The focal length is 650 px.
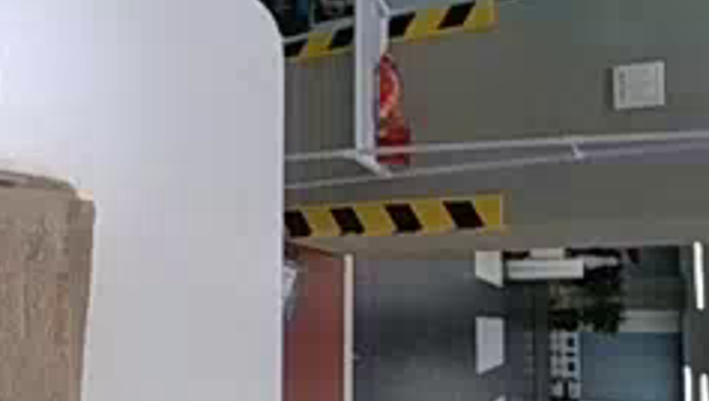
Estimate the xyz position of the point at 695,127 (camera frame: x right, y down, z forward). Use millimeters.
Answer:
(888, -187, 1902)

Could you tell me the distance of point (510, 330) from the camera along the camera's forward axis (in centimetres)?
850.6

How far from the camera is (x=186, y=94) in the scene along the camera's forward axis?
432 millimetres

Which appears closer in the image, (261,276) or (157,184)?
(157,184)

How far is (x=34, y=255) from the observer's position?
27.5cm

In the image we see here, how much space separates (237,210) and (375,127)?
1.476 meters

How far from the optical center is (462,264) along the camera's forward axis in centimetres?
588.8

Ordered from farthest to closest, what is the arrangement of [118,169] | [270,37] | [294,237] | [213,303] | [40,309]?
1. [294,237]
2. [270,37]
3. [213,303]
4. [118,169]
5. [40,309]

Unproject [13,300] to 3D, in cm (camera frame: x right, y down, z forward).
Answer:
(-15.0, 4.4, 26.4)

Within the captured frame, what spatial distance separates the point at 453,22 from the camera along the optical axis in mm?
2178

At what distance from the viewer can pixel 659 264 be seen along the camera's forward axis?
1239.6 cm

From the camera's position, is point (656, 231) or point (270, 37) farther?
point (656, 231)

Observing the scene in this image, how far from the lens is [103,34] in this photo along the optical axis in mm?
357

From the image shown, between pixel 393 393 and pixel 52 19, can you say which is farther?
pixel 393 393

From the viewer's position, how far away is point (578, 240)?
2.451 m

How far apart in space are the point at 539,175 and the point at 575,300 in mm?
11489

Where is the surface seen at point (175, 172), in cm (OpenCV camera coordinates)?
(-11.6, -1.9, 40.9)

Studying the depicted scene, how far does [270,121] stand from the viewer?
1.776 feet

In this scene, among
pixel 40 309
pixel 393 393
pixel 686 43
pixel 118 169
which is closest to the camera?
pixel 40 309

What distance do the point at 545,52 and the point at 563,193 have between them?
0.424m

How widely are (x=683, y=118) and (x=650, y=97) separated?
0.099 m

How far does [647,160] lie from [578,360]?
11.655m

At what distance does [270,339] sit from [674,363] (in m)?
13.254
